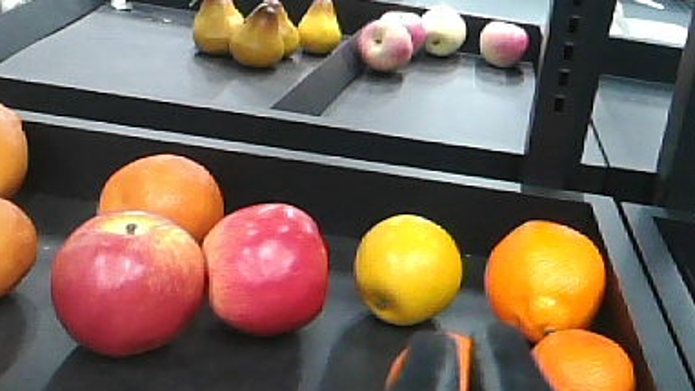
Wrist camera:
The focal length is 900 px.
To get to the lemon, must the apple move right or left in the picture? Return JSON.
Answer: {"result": "right"}
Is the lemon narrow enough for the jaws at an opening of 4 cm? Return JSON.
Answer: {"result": false}
